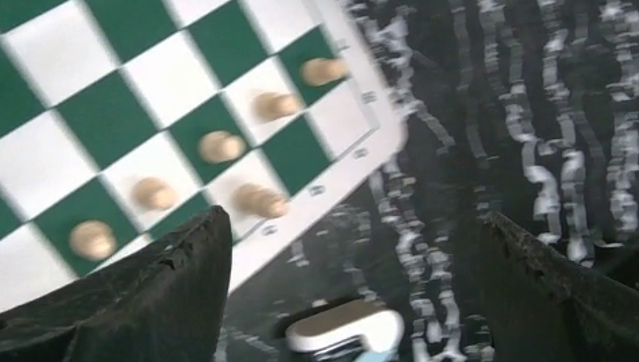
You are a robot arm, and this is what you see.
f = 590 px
the spot at pixel (49,22) ↔ the spot at pixel (33,295) distance (meters) = 0.12
distance from camera to the spot at pixel (611,296) (meters) = 0.09
estimated 3D distance, the spot at pixel (611,296) to the spot at pixel (410,30) (meters) = 0.31
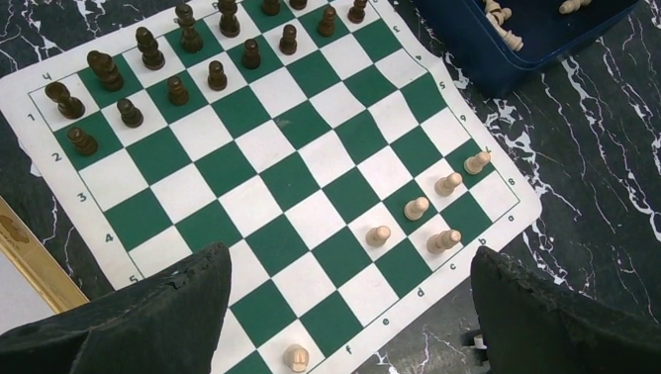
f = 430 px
the spot at pixel (544,163) ↔ the spot at pixel (541,274) distance (meters) = 0.11
distance from camera to the spot at pixel (544,163) (meters) = 0.40
estimated 3D distance, the spot at pixel (386,299) to the spot at pixel (530,201) (meters) = 0.17
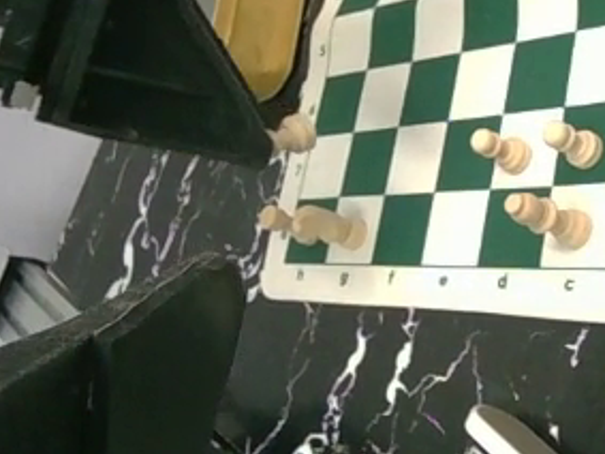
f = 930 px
the spot at pixel (398,238) ↔ the spot at pixel (88,56) distance (meters) = 0.19
distance from camera to the spot at pixel (488,138) (meters) = 0.40
estimated 3D distance, the spot at pixel (488,138) to the spot at pixel (402,165) (meters) = 0.08
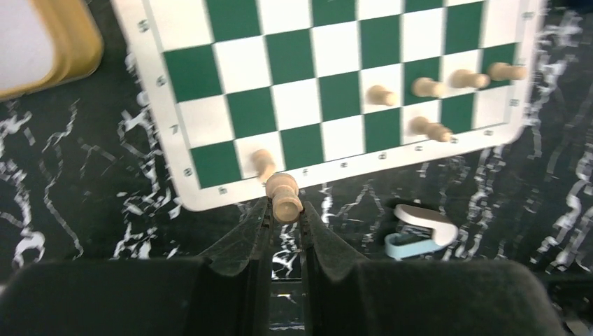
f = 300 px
the spot at pixel (103,121) ↔ the spot at pixel (573,167) distance (meters) = 0.47
distance from camera to the spot at pixel (591,150) (meters) = 0.33
estimated 3D distance, the spot at pixel (366,19) to the spot at pixel (591,150) (meters) = 0.30
